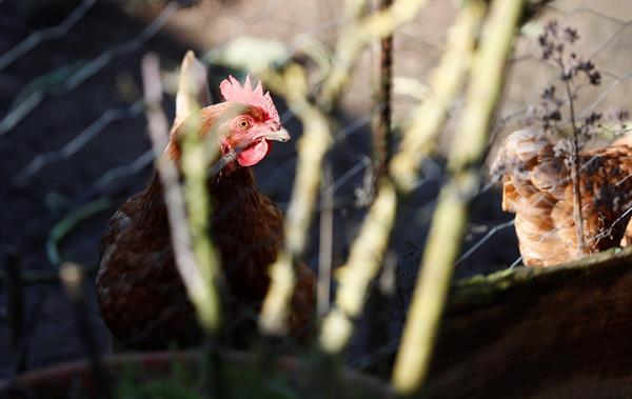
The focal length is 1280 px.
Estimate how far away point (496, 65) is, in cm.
72.7
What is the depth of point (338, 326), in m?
0.802
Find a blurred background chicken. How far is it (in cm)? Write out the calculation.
Pixel: (234, 226)
Edges: (145, 346), (261, 87)
Span in pixels = sqrt((261 - 145)**2 + (346 - 87)**2) = 284 px
Actual span ~ 23.9 cm
Distance from the camera = focal length * actual span / span in pixels = 1280 * 23.9 / 284 = 107.7 cm
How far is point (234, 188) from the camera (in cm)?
107.5
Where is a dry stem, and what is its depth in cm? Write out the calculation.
Pixel: (178, 208)
Edges: (144, 57), (214, 333)
Span in pixels = sqrt((214 - 144)**2 + (333 - 57)**2) = 285 px
Actual span ~ 17.6 cm
Distance from the camera = focal length * actual span / span in pixels = 1280 * 17.6 / 285 = 79.0 cm
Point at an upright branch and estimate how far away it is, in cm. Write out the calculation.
Pixel: (553, 114)
Edges: (555, 21), (583, 255)
Span in pixels = sqrt((583 - 555)**2 + (255 - 21)**2) = 236 px
Actual span ~ 19.9 cm
Distance from the camera = focal length * actual span / span in pixels = 1280 * 19.9 / 236 = 107.9 cm
